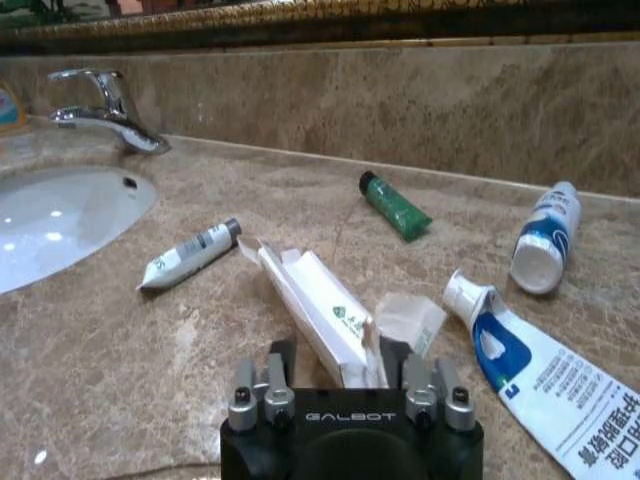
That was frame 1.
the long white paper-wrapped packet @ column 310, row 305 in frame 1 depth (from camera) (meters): 0.25
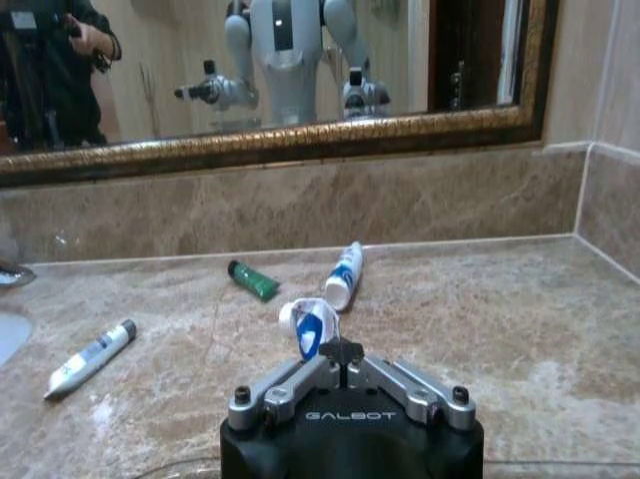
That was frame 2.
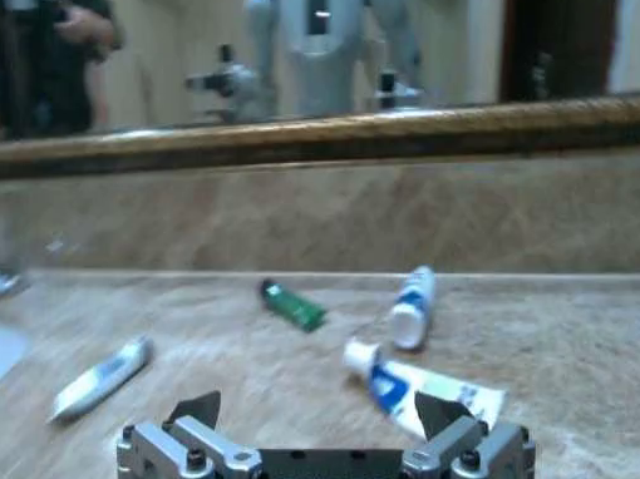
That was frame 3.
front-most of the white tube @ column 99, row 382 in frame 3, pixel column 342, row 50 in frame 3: white tube @ column 99, row 382 in frame 3
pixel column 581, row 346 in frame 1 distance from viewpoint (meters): 0.24
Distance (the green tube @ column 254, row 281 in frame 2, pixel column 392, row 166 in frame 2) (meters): 0.28
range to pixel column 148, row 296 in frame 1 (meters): 0.32
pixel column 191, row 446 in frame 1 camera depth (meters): 0.21
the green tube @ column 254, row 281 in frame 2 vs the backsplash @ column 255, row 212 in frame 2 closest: green tube
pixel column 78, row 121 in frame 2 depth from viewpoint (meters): 1.47
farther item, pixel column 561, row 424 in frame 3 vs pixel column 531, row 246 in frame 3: pixel column 531, row 246 in frame 3
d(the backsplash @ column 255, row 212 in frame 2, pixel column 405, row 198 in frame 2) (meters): 0.28
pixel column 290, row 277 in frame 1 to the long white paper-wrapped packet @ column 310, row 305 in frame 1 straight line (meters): 0.03
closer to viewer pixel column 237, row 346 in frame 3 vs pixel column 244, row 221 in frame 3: pixel column 237, row 346 in frame 3
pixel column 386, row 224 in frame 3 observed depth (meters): 0.60
